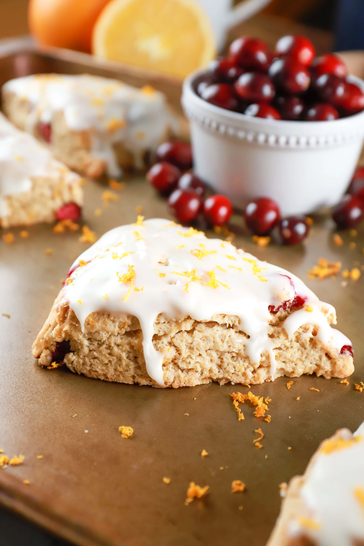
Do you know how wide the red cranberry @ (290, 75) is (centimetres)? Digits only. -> 1.9
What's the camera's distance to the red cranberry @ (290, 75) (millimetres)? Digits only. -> 353
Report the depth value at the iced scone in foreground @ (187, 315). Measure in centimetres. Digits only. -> 27.7
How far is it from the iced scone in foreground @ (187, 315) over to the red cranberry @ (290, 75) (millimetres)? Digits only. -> 131
